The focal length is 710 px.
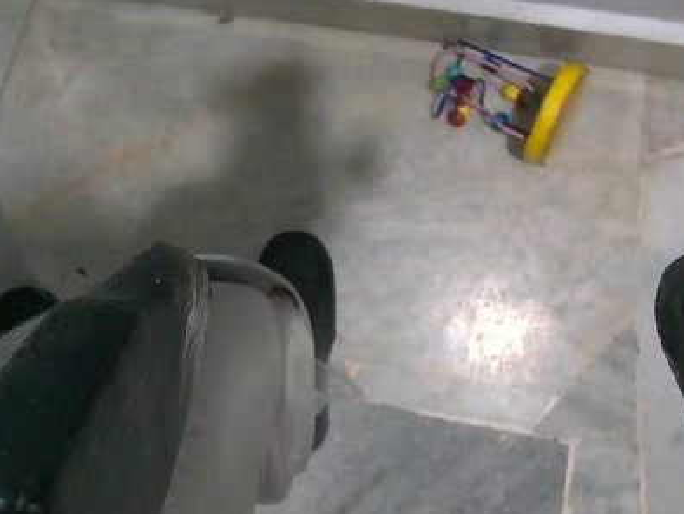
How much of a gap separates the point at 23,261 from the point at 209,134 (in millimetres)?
209

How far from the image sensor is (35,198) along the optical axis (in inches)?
25.88

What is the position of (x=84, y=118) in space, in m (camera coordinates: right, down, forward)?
(-0.237, -0.127, 0.651)

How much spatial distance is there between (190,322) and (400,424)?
55.2cm

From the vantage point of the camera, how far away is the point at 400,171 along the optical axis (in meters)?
0.62

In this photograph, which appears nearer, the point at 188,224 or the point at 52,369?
the point at 52,369

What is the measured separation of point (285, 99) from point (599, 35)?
272mm

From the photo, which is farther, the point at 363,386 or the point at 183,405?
the point at 363,386

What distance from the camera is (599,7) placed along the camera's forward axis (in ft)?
1.64

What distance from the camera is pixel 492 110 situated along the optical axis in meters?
0.61

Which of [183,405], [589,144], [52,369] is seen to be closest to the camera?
[52,369]

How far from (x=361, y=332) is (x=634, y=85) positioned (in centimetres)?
32.4

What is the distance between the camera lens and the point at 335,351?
0.63 m

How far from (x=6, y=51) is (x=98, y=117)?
10.6cm

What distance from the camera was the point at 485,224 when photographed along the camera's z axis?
2.026 feet

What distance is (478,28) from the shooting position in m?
0.55

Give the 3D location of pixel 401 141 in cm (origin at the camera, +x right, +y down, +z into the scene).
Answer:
(5.3, -10.2, 62.2)

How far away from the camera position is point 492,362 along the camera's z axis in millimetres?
619

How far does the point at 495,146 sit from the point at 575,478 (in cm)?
30.0

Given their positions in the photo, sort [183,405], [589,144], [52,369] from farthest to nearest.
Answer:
1. [589,144]
2. [183,405]
3. [52,369]

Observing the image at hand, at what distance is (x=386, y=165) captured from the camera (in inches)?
24.56

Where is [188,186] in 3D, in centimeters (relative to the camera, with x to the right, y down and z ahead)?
(-14.0, -6.4, 64.4)
